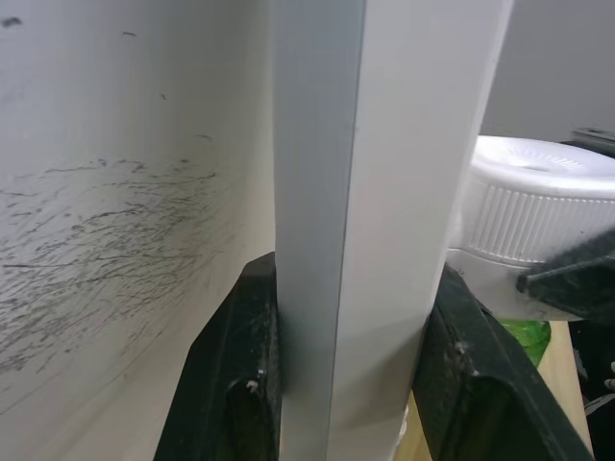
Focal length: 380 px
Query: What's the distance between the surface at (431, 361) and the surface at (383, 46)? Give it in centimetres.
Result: 5.2 centimetres
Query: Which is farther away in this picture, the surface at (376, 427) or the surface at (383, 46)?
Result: the surface at (376, 427)
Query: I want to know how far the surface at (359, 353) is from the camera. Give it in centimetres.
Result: 6.6 centimetres
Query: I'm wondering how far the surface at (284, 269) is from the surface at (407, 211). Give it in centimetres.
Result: 2.2 centimetres
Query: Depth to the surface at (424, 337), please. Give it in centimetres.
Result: 6.8 centimetres
